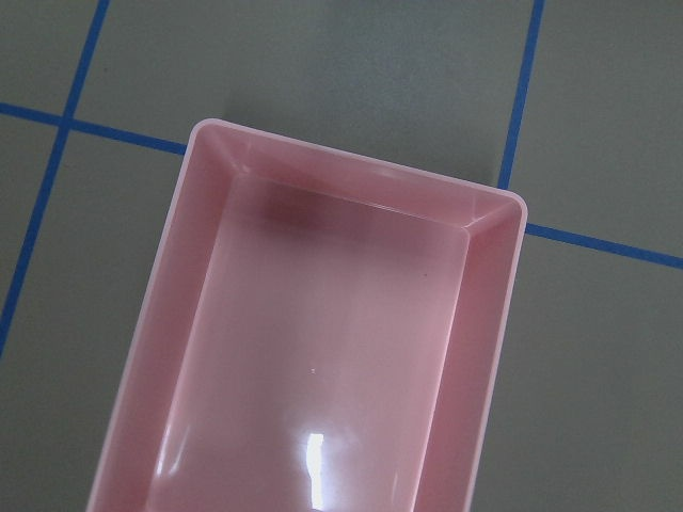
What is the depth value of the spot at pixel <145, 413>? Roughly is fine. Looks like 38 cm.
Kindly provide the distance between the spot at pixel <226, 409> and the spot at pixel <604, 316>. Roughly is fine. Estimated: 35 cm.
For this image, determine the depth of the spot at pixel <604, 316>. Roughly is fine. Roughly 45 cm from the viewpoint.
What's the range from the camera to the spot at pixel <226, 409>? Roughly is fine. Depth: 43 cm.
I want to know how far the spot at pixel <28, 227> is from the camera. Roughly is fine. 44 cm or so.
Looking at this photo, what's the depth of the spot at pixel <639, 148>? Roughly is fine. Around 47 cm.
